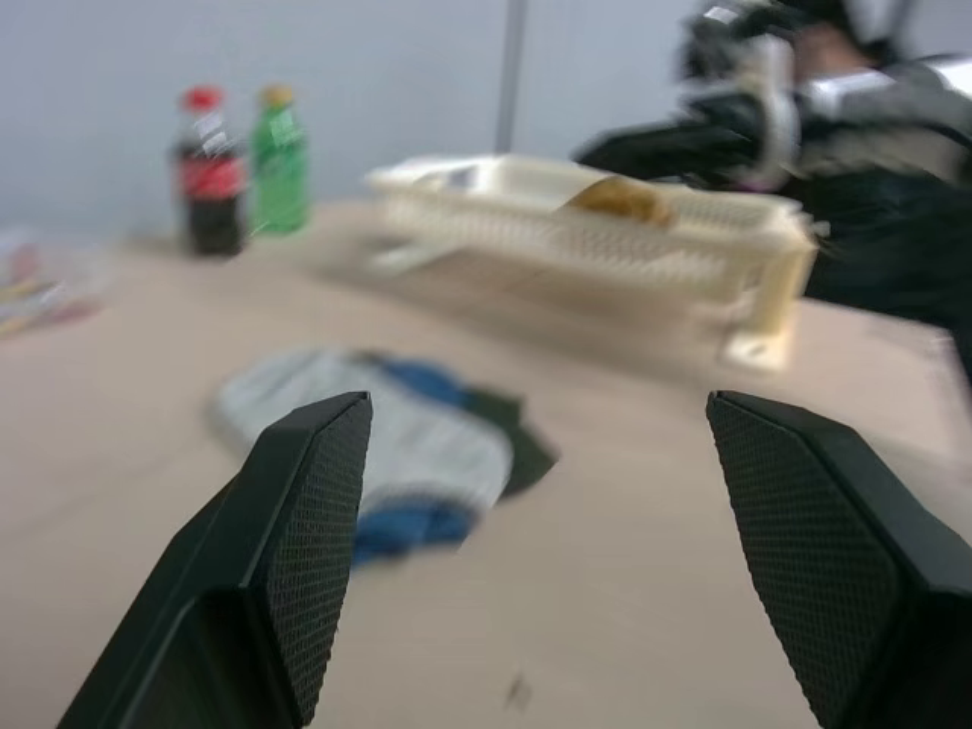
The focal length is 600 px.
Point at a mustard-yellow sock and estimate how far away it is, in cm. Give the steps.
Position in the image: (620, 198)
Edge pixels: (582, 190), (670, 208)
Size in pixels = √((670 - 582)² + (208 - 190)²) = 90 px
Physical size ≈ 6.6 cm
Distance from the camera = focal length × physical size / size in pixels = 600 × 6.6 / 90 = 44.0 cm
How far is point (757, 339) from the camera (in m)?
0.517
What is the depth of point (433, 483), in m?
0.257
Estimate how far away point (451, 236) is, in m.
0.507
